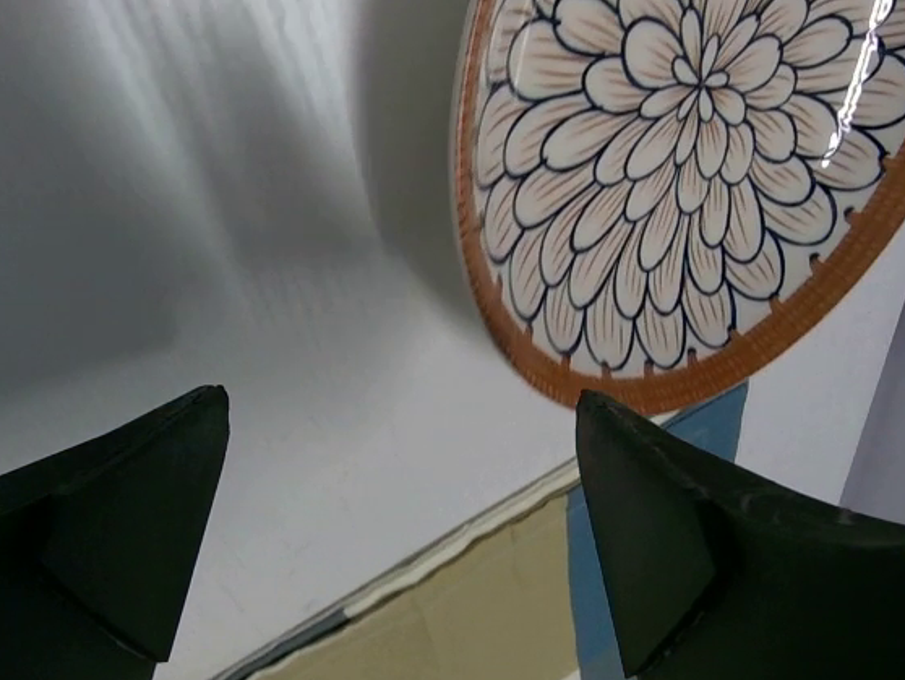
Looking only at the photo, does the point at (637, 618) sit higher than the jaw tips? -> No.
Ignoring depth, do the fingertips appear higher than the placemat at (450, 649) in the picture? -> Yes.
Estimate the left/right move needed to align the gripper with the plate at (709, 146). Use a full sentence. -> The side-to-side move that centers the gripper on the plate at (709, 146) is 10.0 centimetres right.
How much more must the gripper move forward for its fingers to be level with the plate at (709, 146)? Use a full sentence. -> The remaining forward travel before the fingers are even with the plate at (709, 146) is 9.8 centimetres.
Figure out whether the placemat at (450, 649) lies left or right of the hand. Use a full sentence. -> To line up with the placemat at (450, 649), the gripper must shift right.
